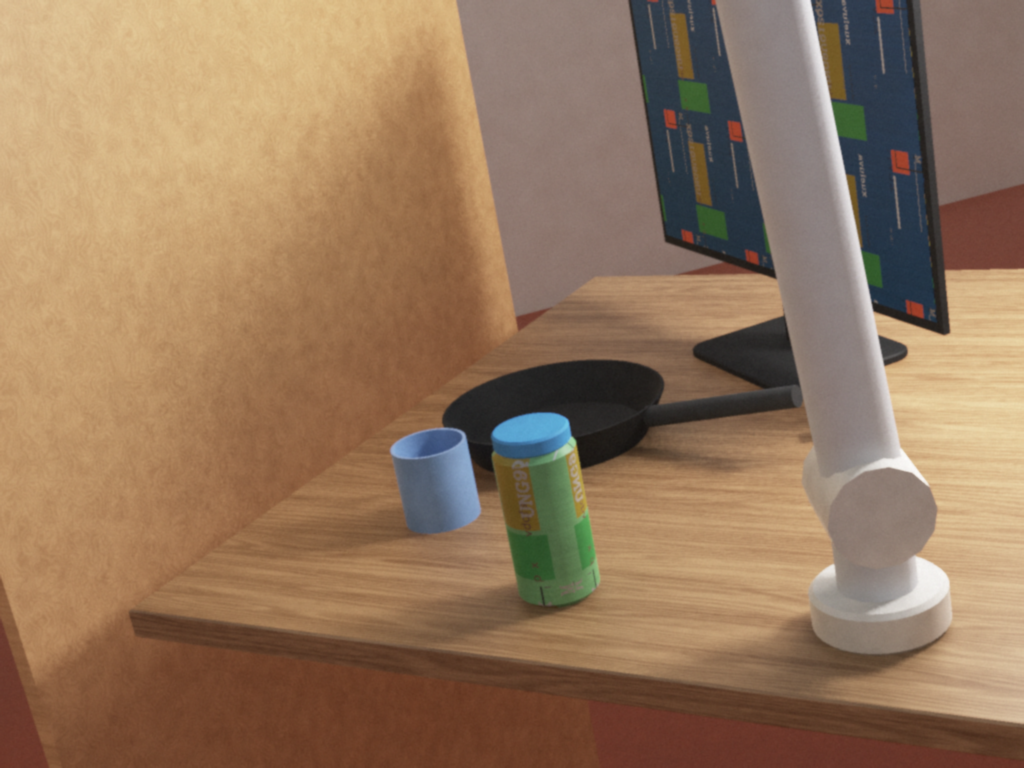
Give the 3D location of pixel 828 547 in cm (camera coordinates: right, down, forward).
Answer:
(27.0, 13.9, 134.6)

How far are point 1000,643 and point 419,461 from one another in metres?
0.57

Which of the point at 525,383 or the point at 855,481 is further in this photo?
the point at 525,383

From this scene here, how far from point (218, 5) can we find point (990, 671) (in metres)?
1.14

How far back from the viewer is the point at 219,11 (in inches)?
70.68

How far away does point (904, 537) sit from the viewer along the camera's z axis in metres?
1.14

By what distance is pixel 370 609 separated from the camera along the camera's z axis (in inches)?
54.78

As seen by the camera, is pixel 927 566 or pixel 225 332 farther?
pixel 225 332

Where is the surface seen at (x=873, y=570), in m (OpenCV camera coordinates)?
(0.267, 0.138, 1.165)

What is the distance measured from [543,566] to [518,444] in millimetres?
110

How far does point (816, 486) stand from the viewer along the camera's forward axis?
1.17 metres

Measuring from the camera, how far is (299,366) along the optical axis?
1.93 meters

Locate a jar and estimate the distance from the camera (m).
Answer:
[545, 510], 1.295 m

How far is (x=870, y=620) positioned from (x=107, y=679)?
869 millimetres

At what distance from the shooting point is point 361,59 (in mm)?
2026

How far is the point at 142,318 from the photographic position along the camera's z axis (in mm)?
1700

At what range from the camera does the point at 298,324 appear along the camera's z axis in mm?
1927

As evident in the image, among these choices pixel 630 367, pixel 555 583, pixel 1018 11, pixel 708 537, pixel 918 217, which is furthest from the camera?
pixel 1018 11
